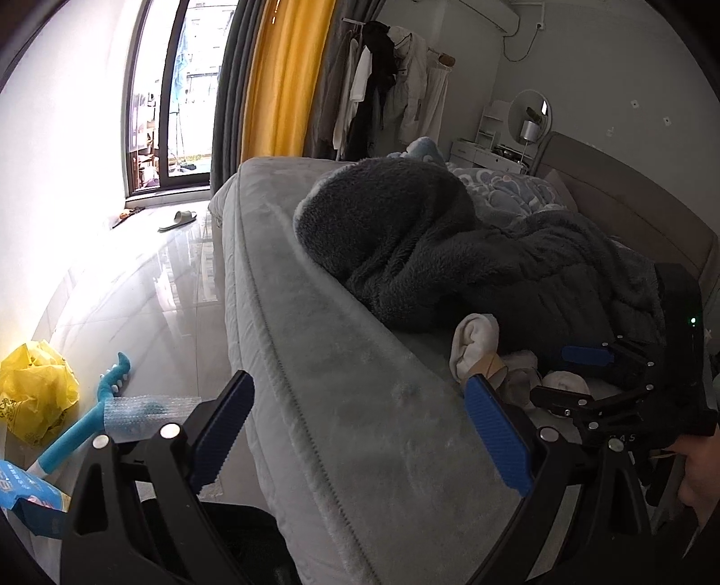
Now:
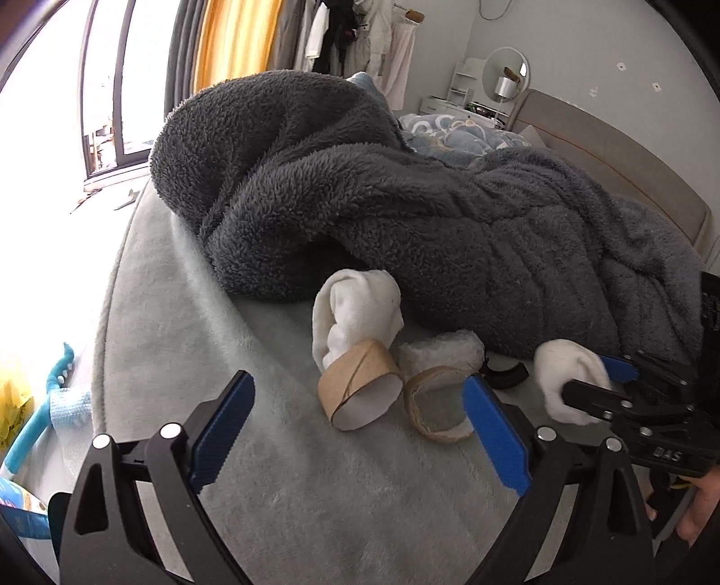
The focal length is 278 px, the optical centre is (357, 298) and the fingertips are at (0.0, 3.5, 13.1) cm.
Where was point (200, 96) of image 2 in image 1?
[354, 173]
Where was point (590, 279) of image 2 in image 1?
[600, 316]
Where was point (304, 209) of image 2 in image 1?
[455, 277]
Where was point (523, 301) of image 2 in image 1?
[558, 331]
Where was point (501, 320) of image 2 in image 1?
[545, 343]
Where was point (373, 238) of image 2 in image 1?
[487, 296]
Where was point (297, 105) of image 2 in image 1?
[430, 197]
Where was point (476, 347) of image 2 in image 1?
[533, 359]
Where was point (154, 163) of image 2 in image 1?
[310, 217]
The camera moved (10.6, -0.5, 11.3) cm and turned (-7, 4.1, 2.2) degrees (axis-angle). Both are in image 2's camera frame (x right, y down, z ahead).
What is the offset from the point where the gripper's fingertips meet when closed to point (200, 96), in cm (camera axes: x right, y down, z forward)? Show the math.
In image 1: (354, 173)
Lens distortion: too large to triangulate
Depth by eye: about 16.2 cm
Right of the camera: about -13.6 cm
Down from the camera: about -17.4 cm
From the fingertips = (right, down, depth) - fingertips = (-13.6, -17.4, 16.2) - (0.0, 3.5, 13.1) = (-13.6, -20.9, 3.1) cm
If I closed now, would that point be between the fingertips? no
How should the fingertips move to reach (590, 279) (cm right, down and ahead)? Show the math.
In image 1: (600, 316)
Lens distortion: too large to triangulate
Depth by eye: about 21.2 cm
Right of the camera: about 24.3 cm
Down from the camera: about -1.9 cm
From the fingertips = (right, down, depth) - fingertips = (24.3, -1.9, 21.2) - (0.0, 3.5, 13.1) = (24.3, -5.4, 8.1) cm
If I closed now, would that point be between the fingertips? no
